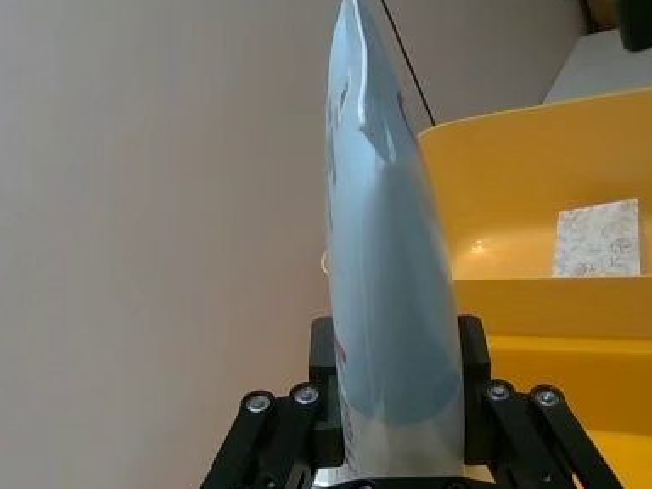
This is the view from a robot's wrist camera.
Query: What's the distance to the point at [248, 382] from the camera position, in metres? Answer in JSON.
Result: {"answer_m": 0.420}
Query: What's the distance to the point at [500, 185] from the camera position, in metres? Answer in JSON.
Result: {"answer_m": 0.565}
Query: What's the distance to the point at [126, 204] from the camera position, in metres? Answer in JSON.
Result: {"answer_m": 0.355}
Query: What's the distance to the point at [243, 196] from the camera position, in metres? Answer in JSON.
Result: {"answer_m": 0.419}
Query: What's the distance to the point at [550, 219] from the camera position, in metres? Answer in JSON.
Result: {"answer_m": 0.559}
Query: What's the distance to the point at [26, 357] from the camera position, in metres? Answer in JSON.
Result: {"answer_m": 0.315}
